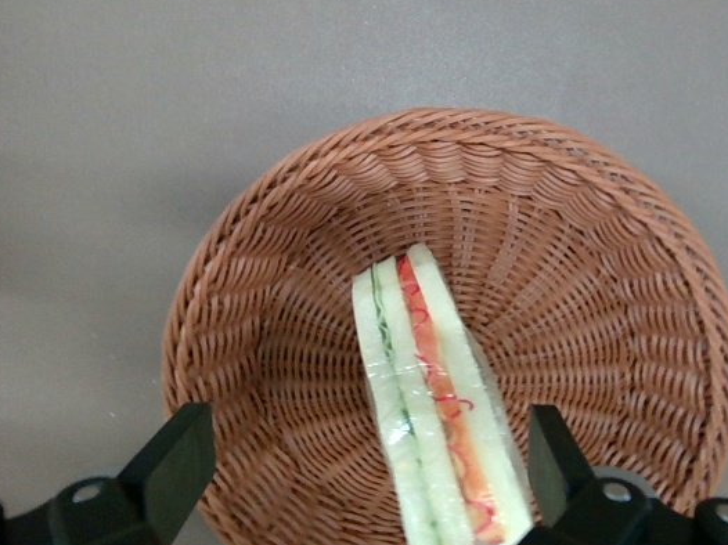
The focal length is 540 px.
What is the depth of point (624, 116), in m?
0.300
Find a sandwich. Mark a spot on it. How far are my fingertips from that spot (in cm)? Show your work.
Where the fingertips would meet: pixel (375, 412), depth: about 16.3 cm
Sandwich: pixel (431, 428), depth: about 23.1 cm
Ahead = object depth - fingertip depth = 23.1 - 16.3 = 6.8 cm
Right of the fingertips: about 1.9 cm
Down from the fingertips: about 2.8 cm
Straight-line distance = sqrt(ahead^2 + right^2 + down^2) = sqrt(6.8^2 + 1.9^2 + 2.8^2) = 7.6 cm
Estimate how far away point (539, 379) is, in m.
0.310
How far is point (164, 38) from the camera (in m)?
0.294
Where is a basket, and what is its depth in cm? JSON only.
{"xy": [591, 262], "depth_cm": 30.2}
